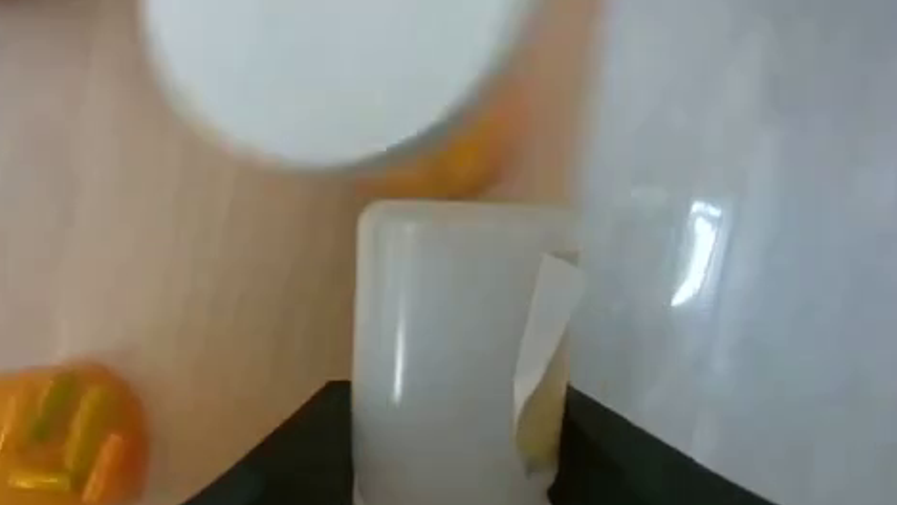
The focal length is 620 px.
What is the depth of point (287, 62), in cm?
6.1
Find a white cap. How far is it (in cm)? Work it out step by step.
Location: (324, 50)
Endpoints: (153, 60), (503, 60)
Span in the image = 503 - 153 = 350 px
Real span ≈ 3.6 cm
Distance = focal length × real span / span in the image = 620 × 3.6 / 350 = 6.4 cm
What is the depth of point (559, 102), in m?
0.118
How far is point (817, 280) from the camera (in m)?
0.241
